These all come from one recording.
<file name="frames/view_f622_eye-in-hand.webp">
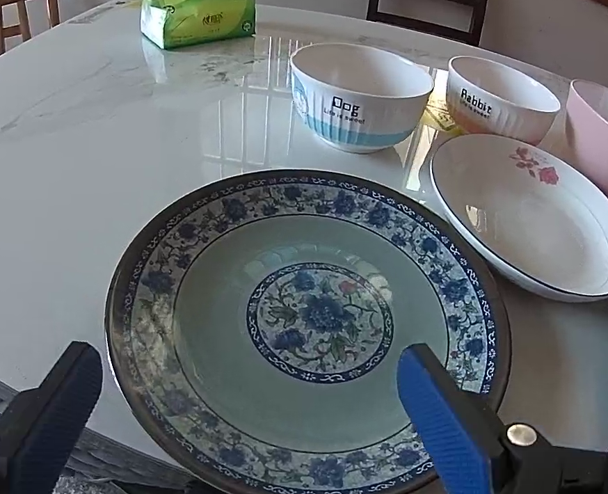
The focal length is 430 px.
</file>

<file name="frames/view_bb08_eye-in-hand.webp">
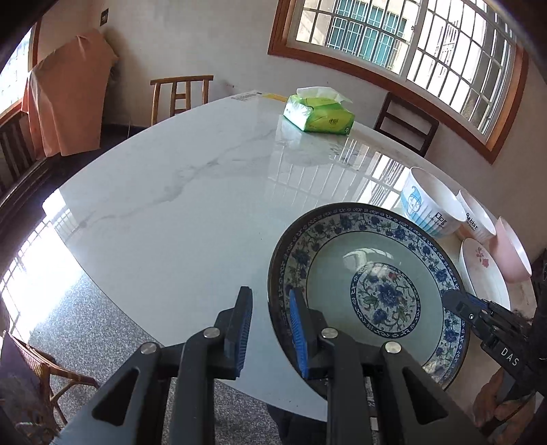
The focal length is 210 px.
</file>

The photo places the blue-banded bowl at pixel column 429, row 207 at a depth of 20.0 centimetres.
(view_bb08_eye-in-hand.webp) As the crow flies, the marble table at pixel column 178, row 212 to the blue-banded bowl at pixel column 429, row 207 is 28.1 centimetres.
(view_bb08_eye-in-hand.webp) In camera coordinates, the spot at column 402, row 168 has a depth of 39.1 centimetres.
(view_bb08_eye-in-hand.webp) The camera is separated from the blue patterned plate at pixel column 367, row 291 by 15.1 centimetres.
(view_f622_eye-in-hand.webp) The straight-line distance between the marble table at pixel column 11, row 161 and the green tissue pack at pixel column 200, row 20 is 28.5 centimetres.
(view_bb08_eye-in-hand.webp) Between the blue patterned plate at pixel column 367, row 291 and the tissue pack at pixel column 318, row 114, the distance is 34.0 centimetres.
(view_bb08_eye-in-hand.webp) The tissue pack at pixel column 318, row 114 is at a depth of 36.5 centimetres.
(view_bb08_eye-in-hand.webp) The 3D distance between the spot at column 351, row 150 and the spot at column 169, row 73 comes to 147.3 centimetres.
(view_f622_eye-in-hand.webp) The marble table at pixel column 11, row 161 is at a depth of 27.2 centimetres.
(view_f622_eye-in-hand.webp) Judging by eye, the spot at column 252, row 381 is 17.5 centimetres from the camera.
